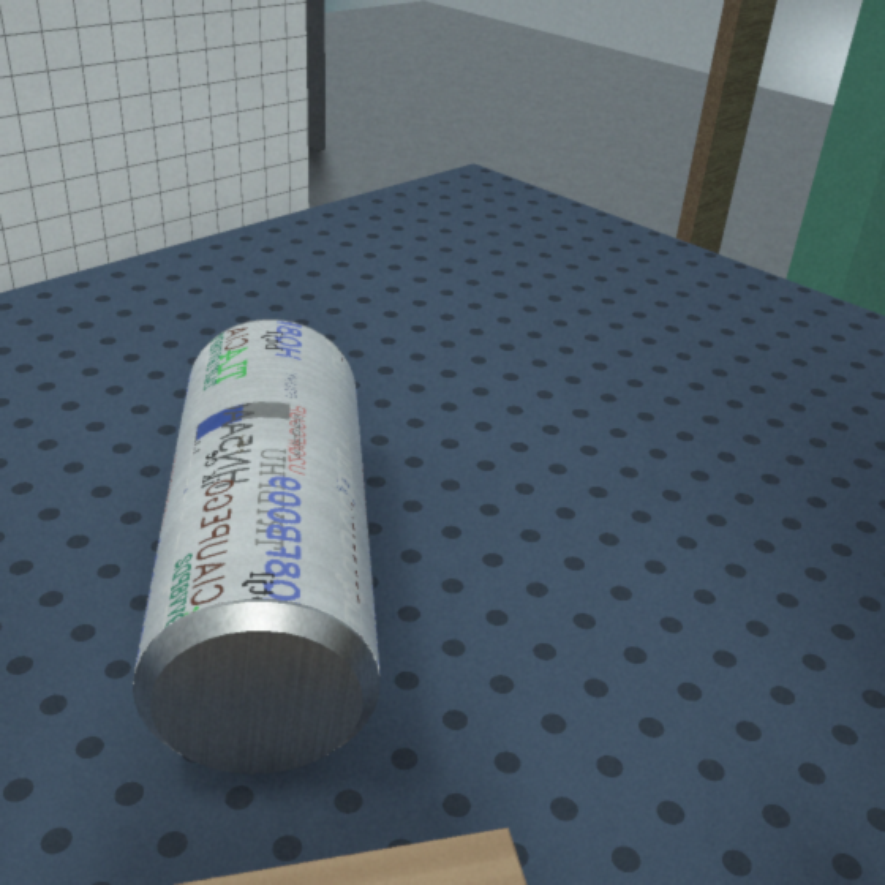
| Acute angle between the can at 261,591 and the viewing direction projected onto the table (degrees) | 9 |
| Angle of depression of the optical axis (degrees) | 34 |
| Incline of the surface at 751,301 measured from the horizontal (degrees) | 0 |
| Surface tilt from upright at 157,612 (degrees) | 36 |
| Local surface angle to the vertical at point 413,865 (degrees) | 90 |
